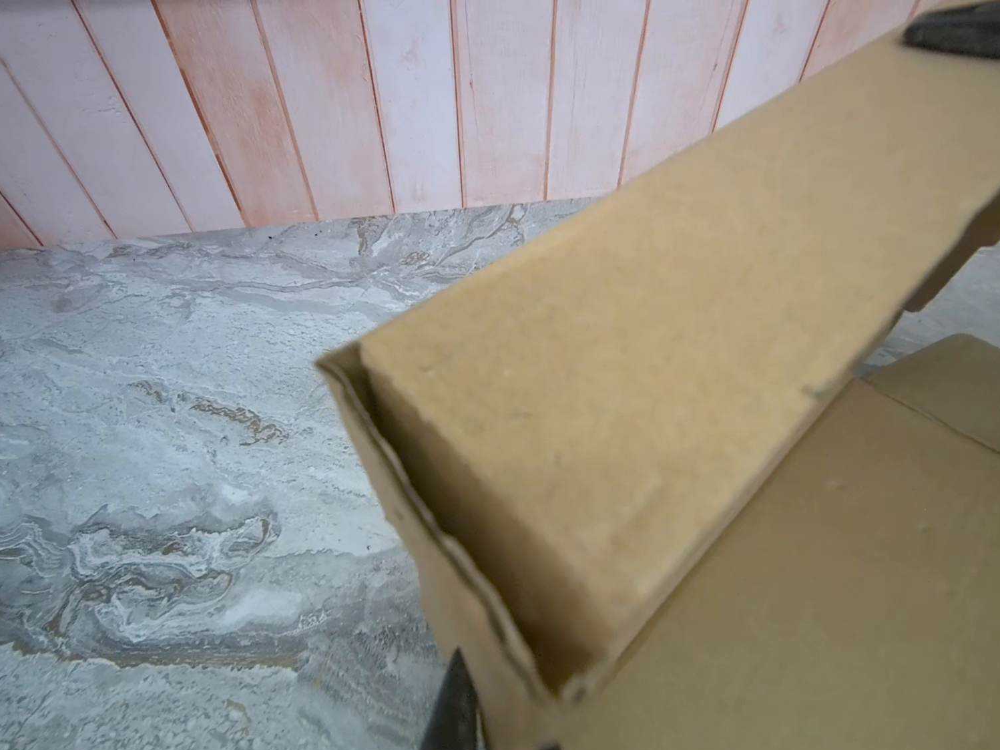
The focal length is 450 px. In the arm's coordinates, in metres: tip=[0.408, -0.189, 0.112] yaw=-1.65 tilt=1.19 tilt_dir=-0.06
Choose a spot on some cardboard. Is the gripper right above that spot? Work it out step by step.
Cardboard: pixel (574, 413)
Going straight down, the gripper lands at: (493, 748)
Gap right in the image ≈ 0.014 m
Gap up in the image ≈ 0.014 m
Image right, in the arm's axes = (cos(yaw), sin(yaw)) = (cos(-1.65), sin(-1.65)) = (-0.079, -0.997)
Image up, in the arm's axes = (-sin(yaw), cos(yaw)) = (0.997, -0.079)
Move = gap right × image right + gap up × image up = 0.014 × (-0.079, -0.997) + 0.014 × (0.997, -0.079) = (0.013, -0.015) m
Goal = tip + move = (0.408, -0.189) + (0.013, -0.015) = (0.421, -0.204) m
Length of the move = √(0.013² + (-0.015)²) = 0.01985 m
Lined up (within 0.02 m)? 0.01985 < 0.02, so yes
